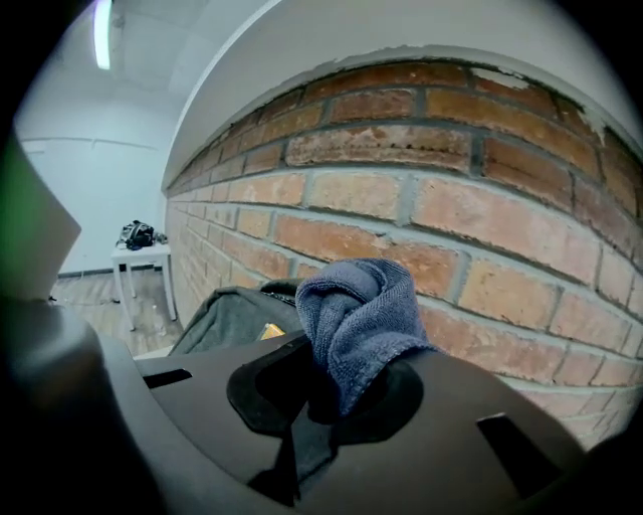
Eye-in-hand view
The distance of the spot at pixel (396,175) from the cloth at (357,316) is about 130 mm.
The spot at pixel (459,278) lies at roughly 107 mm from the camera.
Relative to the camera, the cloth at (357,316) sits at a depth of 80 mm.
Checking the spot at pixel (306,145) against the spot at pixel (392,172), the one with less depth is the spot at pixel (392,172).
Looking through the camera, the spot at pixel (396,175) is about 129 mm away.
